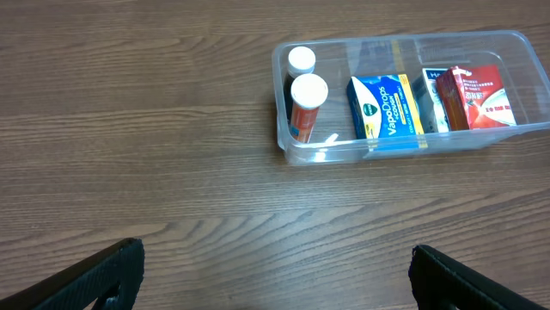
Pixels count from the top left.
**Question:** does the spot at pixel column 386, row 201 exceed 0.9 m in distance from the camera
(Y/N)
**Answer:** N

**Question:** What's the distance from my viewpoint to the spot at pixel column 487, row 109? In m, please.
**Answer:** 0.336

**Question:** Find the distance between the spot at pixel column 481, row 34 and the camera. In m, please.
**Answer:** 0.343

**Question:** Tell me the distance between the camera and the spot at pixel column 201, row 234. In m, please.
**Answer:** 0.344

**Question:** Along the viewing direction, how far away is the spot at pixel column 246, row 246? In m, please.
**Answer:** 0.342

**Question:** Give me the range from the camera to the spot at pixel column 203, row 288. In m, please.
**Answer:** 0.325

